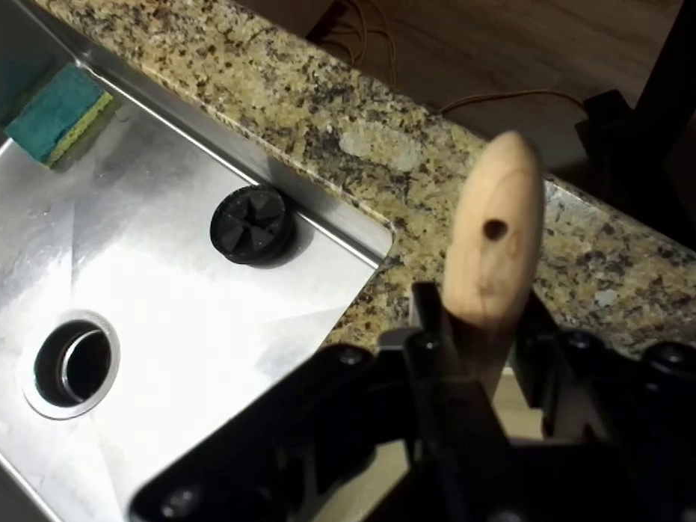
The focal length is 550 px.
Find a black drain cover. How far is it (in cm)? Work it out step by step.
Pixel: (252, 223)
Edges: (210, 225), (295, 225)
Size in pixels = 295 - 210 = 85 px
Physical size ≈ 8.7 cm
Depth = focal length · physical size / size in pixels = 550 · 8.7 / 85 = 56.3 cm
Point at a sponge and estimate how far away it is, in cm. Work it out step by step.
Pixel: (60, 115)
Edges: (25, 151), (90, 78)
Size in pixels = √((90 - 25)² + (151 - 78)²) = 98 px
Physical size ≈ 11.0 cm
Depth = focal length · physical size / size in pixels = 550 · 11.0 / 98 = 61.7 cm
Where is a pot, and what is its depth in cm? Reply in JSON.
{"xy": [359, 493], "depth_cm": 30.6}
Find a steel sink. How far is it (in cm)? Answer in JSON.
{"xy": [179, 321], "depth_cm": 56.4}
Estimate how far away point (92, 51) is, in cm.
56.2
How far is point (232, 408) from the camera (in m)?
0.528
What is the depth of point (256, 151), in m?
0.446
